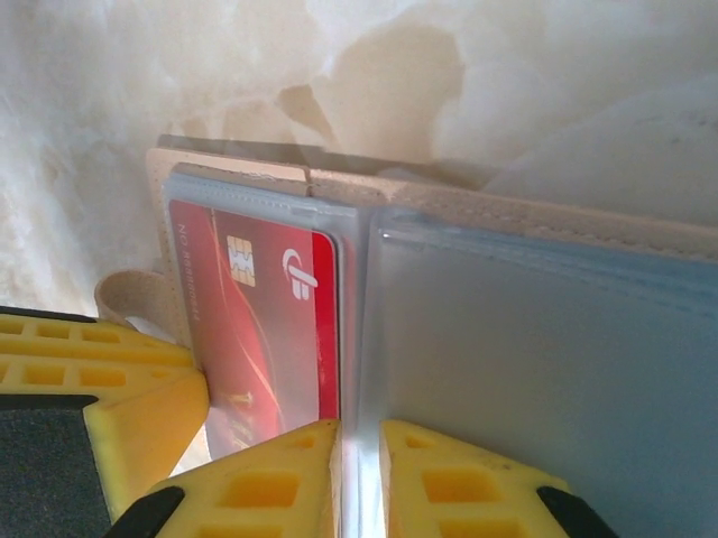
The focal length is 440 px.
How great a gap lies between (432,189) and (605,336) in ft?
0.115

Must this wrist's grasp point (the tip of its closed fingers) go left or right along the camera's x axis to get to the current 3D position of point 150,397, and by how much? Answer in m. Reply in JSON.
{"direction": "left", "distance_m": 0.050}

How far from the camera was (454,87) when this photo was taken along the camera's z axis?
69mm

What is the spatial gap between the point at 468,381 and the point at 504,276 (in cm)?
2.0

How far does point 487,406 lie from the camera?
0.242 feet

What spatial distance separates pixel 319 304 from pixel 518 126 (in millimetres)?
48

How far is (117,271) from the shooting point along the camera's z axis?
146mm

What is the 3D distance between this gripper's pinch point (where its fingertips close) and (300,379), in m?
0.019

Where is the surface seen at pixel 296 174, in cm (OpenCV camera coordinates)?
(-1.3, -2.0, 9.1)

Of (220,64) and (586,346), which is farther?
(220,64)

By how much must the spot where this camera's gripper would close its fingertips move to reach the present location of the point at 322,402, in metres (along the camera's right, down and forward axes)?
(-0.009, -0.007, 0.003)

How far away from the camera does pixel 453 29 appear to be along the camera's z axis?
6.7cm

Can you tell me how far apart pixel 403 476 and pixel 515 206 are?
45mm

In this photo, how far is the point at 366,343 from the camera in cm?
8.4

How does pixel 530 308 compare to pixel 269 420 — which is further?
pixel 269 420

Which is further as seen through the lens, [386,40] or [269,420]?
[269,420]

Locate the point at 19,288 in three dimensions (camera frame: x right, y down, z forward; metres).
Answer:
(-0.184, 0.008, 0.237)

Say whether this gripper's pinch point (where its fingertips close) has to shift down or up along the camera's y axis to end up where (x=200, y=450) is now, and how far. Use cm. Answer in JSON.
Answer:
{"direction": "down", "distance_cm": 3.1}

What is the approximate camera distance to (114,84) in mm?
125

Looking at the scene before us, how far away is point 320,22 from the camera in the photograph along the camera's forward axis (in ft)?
0.262

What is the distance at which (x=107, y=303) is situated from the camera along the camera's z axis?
5.68 inches

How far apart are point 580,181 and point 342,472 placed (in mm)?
79

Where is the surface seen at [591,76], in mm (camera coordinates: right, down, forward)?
(31, -26, 58)

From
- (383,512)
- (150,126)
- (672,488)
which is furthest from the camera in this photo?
(150,126)

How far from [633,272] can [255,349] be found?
80 millimetres

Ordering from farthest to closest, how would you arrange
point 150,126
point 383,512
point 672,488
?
1. point 150,126
2. point 383,512
3. point 672,488

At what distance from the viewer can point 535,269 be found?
2.51 inches
